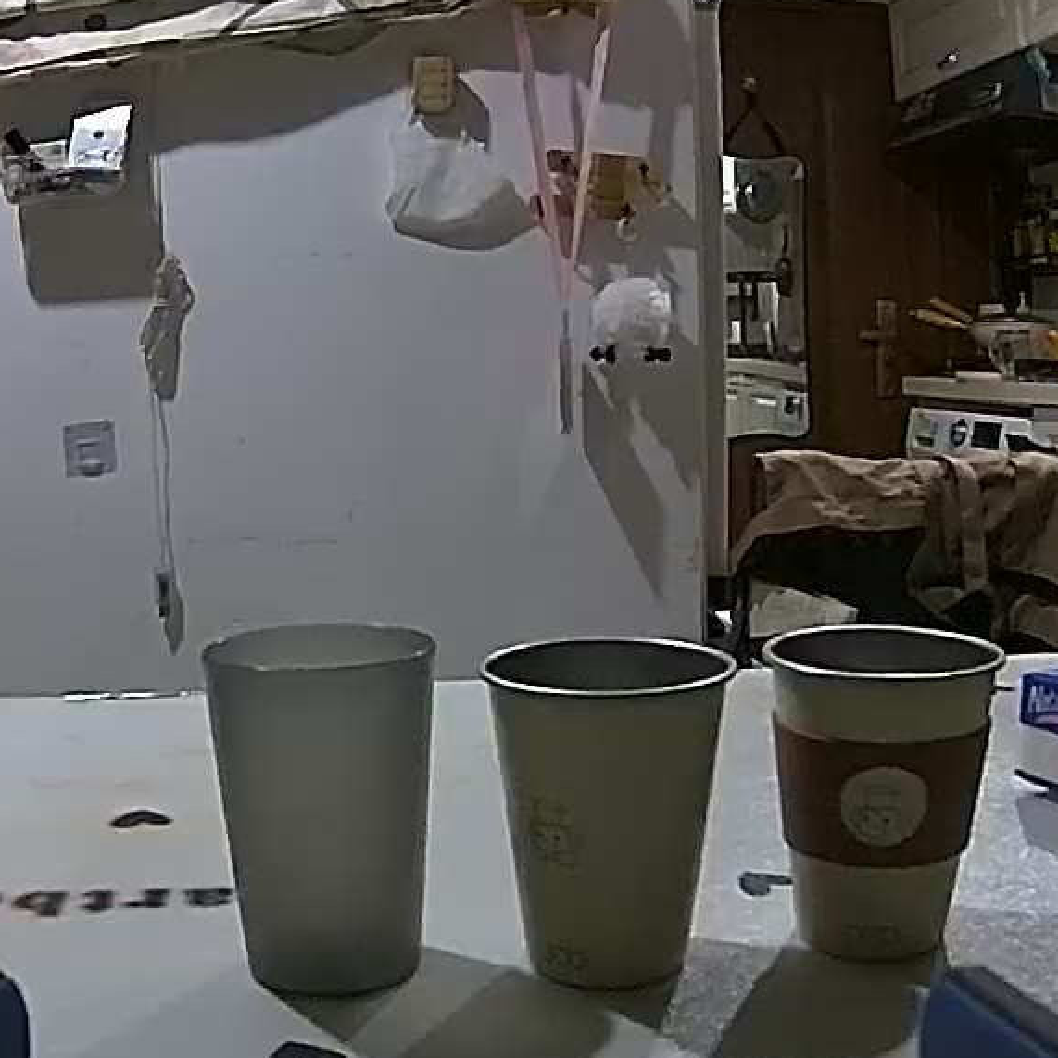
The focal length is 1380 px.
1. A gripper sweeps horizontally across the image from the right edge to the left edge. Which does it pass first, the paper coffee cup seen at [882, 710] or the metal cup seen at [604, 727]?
the paper coffee cup
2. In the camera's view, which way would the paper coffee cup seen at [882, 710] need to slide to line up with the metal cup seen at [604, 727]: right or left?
left
